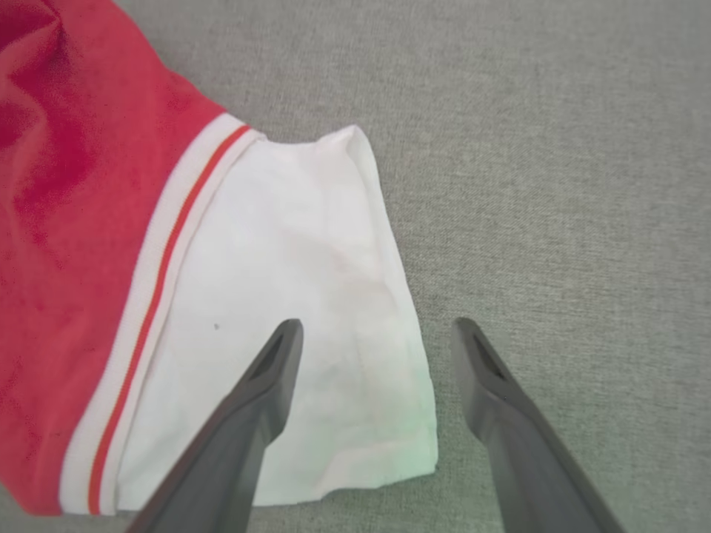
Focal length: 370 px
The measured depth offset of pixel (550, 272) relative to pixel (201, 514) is 0.084 m.
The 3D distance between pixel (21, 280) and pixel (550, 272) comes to 0.203 m.
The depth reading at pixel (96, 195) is 0.144 m.
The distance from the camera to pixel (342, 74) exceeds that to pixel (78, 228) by 0.026 m.
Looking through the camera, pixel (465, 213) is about 0.148 m away.
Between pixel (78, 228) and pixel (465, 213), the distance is 0.151 m.
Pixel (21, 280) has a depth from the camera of 0.139 m.
